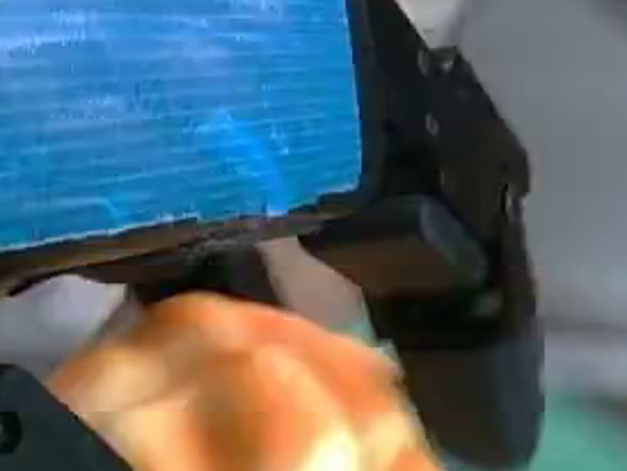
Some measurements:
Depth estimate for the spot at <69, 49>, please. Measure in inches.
2.5
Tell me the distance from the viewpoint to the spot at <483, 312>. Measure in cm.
12.8
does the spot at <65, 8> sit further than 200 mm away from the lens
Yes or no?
No
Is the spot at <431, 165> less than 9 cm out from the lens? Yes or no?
No
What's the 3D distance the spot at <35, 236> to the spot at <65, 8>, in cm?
1.5
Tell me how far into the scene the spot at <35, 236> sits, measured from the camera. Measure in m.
0.063
